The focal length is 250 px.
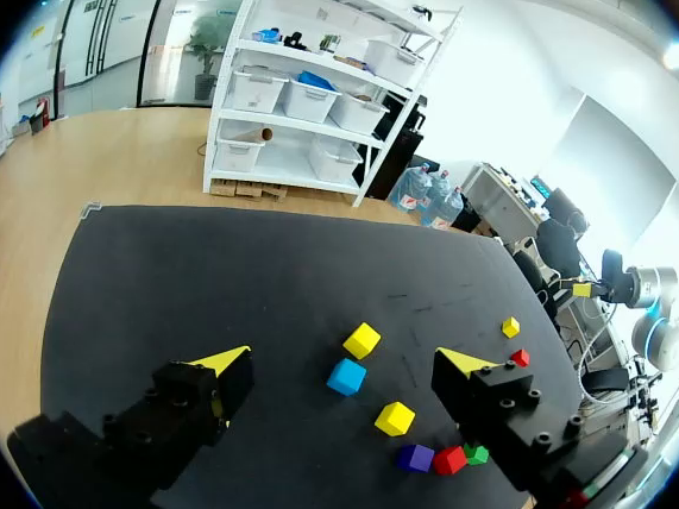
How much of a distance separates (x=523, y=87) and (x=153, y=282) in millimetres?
3231

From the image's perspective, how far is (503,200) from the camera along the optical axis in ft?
9.04

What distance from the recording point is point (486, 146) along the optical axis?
2282 millimetres

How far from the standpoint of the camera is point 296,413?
0.23 meters

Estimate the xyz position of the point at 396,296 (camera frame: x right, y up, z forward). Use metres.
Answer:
(0.095, -0.070, 0.406)

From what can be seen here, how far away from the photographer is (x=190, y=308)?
0.26 metres

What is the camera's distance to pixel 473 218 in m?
2.36

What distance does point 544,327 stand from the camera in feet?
1.83

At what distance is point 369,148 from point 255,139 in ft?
2.91

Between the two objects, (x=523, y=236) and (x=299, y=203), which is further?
(x=523, y=236)

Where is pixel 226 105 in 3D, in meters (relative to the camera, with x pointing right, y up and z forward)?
(-0.647, 0.858, 1.144)

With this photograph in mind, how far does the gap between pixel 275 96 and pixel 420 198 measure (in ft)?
4.98

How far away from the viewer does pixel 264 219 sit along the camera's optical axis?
1.333 feet

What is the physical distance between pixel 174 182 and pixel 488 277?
182.5cm

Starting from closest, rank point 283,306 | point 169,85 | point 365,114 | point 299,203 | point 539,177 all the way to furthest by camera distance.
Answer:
1. point 283,306
2. point 365,114
3. point 299,203
4. point 169,85
5. point 539,177

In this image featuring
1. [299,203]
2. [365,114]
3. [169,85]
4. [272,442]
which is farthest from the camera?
[169,85]

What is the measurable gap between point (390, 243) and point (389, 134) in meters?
1.34

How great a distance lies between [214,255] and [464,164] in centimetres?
284.1

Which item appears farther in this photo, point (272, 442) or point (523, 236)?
point (523, 236)

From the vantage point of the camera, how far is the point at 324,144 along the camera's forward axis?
1.69 meters

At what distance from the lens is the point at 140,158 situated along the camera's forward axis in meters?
1.41

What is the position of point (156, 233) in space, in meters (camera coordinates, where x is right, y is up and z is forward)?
(-0.270, 0.032, 0.297)

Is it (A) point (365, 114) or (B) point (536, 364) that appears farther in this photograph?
(A) point (365, 114)
